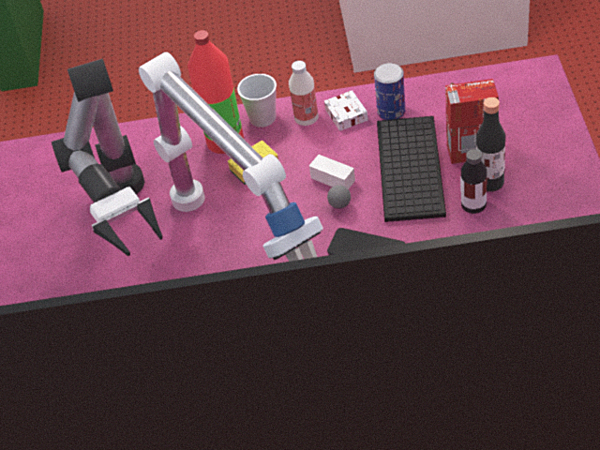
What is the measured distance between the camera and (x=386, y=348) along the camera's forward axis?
2.118m

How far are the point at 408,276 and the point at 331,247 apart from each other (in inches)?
15.39

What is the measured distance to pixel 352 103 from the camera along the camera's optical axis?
258.3cm

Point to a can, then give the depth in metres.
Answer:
(389,91), 2.499 metres

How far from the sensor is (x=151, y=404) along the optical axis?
2.176 meters

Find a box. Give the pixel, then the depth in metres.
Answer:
(465, 115), 2.354 metres

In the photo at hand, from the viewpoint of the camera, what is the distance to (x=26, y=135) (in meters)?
3.837

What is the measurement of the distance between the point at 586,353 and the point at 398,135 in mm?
649

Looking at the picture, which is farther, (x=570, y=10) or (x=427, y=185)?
(x=570, y=10)

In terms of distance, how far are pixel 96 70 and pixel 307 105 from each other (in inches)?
21.99

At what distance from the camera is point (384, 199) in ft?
7.858

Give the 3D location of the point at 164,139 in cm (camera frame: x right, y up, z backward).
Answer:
(-27.9, 17.6, -230.6)

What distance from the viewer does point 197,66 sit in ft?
7.829

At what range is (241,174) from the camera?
8.104 feet

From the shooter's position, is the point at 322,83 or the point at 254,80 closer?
the point at 254,80

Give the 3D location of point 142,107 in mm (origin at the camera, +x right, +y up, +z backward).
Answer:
(-544, 405, -3865)

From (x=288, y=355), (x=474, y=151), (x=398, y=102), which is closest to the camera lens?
(x=288, y=355)

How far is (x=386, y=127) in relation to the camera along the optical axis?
253.6cm

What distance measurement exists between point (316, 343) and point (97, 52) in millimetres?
2314
